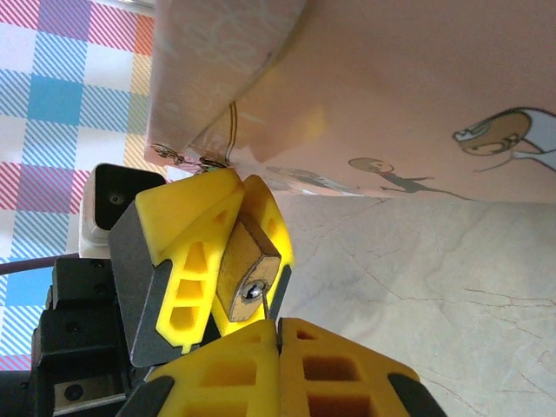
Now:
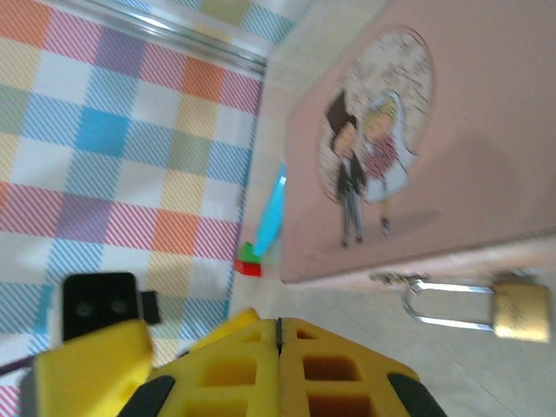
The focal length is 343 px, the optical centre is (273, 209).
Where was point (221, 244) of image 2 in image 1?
hidden
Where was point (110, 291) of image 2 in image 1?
moved
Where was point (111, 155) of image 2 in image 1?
[68, 125]
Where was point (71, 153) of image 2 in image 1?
[24, 123]
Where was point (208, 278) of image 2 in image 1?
hidden
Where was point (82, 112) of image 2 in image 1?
[31, 80]
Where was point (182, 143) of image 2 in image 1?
[140, 106]
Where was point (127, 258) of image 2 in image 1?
hidden
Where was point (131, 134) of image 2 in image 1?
[86, 99]
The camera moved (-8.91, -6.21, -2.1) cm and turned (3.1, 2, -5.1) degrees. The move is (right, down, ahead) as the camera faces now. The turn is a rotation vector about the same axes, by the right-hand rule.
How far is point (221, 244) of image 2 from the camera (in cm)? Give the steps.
Same point in image 1: hidden, so can't triangulate
Depth: about 76.1 cm
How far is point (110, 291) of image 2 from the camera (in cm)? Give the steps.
Same point in image 1: it moved, so can't triangulate
Depth: about 19.4 cm
